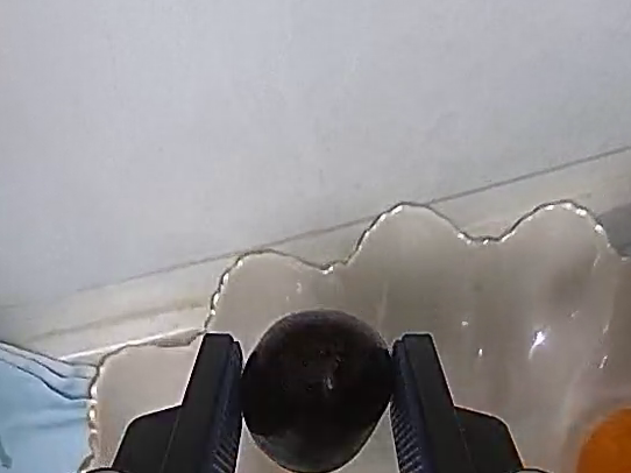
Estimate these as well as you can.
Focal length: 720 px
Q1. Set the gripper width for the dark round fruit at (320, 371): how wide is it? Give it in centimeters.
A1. around 2.4 cm

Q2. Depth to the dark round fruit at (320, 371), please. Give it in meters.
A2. around 0.110 m

